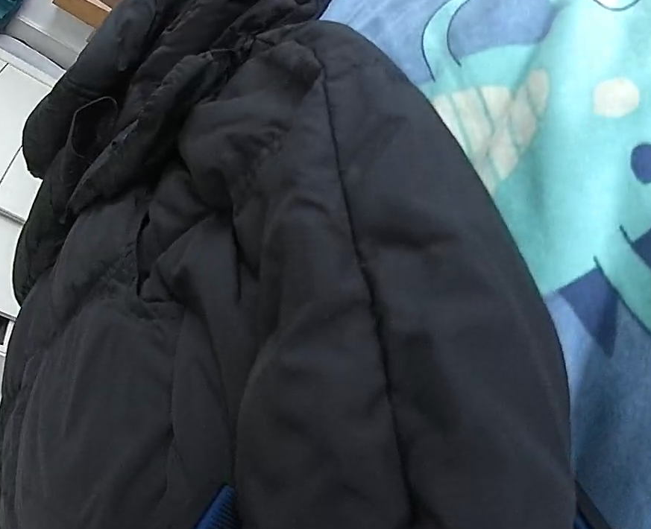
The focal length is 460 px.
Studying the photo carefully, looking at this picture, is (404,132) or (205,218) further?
(205,218)

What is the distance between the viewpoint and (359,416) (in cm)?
8.4

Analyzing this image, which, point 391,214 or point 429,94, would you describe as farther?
point 429,94

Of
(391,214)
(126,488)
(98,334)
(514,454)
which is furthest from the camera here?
(98,334)

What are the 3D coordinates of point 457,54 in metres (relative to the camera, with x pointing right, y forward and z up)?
(0.049, 0.167, 0.088)

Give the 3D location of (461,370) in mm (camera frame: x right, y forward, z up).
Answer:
(25, 80, -19)

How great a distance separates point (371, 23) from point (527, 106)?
13.6 centimetres

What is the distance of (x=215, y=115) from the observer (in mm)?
179

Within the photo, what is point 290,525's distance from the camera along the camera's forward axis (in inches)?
3.12

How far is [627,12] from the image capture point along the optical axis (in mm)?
120

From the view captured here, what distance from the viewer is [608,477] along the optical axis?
0.266 ft

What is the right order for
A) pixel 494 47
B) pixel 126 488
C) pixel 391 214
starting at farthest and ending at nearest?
pixel 494 47, pixel 126 488, pixel 391 214

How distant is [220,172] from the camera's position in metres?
0.160

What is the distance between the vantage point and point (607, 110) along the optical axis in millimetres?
112

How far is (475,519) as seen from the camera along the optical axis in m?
0.065

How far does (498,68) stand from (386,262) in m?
0.102

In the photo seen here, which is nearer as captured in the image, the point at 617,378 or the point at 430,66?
the point at 617,378

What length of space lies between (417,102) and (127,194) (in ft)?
0.575

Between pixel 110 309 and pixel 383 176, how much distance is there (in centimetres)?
13.3

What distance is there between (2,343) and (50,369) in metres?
1.313

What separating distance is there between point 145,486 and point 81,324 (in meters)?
0.100

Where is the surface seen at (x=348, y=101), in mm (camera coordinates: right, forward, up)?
(6, 132, 49)

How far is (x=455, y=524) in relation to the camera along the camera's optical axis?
6.6cm
